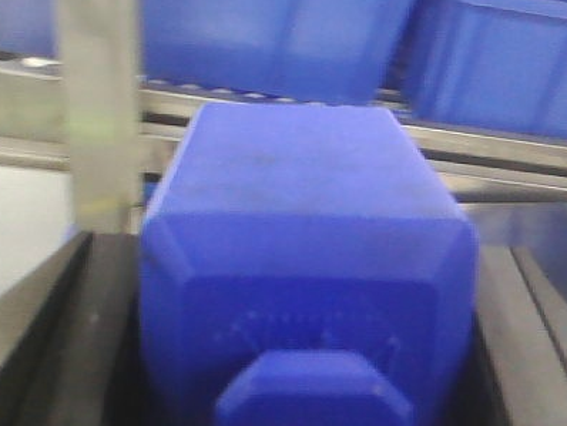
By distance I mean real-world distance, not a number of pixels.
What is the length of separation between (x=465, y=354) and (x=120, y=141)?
55.9 cm

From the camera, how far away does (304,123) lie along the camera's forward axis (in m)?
0.126

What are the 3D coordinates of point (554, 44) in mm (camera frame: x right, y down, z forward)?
(283, -175, 725)

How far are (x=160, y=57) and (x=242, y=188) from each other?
0.652 meters

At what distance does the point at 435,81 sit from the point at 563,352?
27.35 inches

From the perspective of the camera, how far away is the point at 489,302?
0.101m

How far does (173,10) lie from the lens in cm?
69.0

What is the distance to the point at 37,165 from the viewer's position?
2.258 feet

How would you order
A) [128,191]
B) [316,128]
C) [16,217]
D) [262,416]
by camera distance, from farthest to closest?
[16,217]
[128,191]
[316,128]
[262,416]

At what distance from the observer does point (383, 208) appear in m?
0.090

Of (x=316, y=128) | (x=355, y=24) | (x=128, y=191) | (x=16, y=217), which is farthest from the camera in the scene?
(x=16, y=217)

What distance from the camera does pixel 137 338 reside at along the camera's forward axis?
97 mm

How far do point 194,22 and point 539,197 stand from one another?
40.4cm

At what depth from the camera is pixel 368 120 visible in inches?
5.44

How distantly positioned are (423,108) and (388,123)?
2.149 feet

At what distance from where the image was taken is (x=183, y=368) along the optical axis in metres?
0.088

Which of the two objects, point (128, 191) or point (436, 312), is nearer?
point (436, 312)

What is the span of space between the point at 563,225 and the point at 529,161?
90 millimetres

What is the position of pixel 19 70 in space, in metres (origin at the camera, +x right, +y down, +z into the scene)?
(-0.240, -0.129, 0.631)

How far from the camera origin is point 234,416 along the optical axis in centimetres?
7.9

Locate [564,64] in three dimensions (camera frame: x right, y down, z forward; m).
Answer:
(0.298, -0.157, 0.739)

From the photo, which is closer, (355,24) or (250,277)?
(250,277)

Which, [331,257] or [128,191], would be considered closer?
[331,257]
